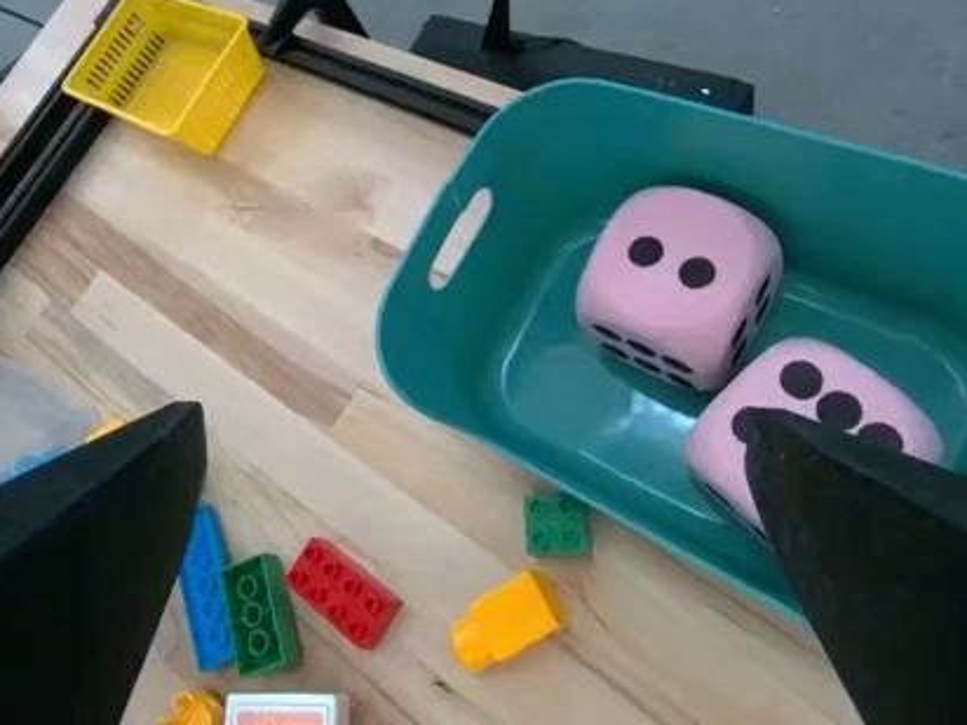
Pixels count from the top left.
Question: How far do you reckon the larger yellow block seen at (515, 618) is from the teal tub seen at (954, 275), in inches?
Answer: Roughly 10.4 in.

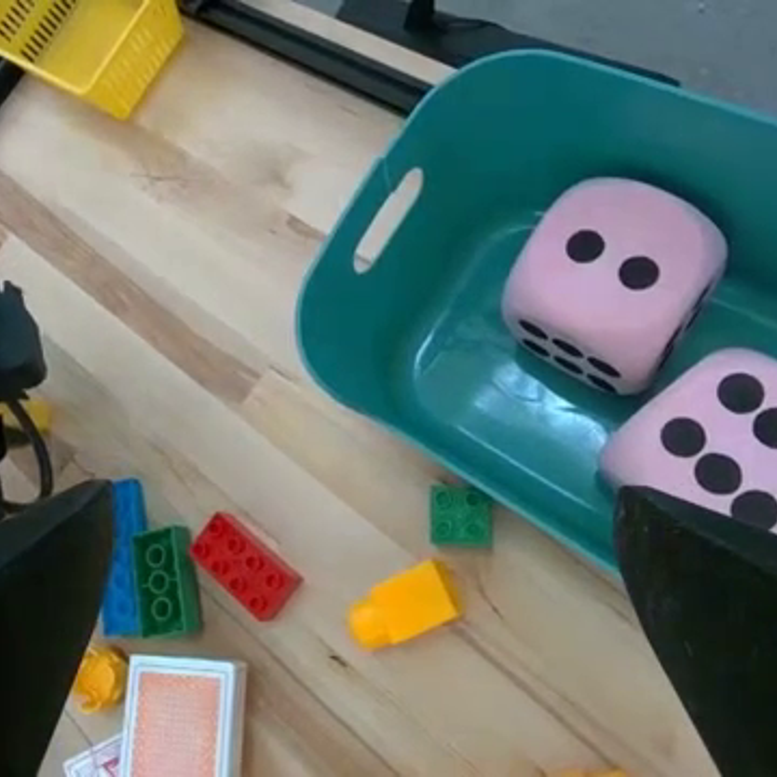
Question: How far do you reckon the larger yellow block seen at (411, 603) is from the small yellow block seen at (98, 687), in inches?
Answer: Roughly 8.2 in.

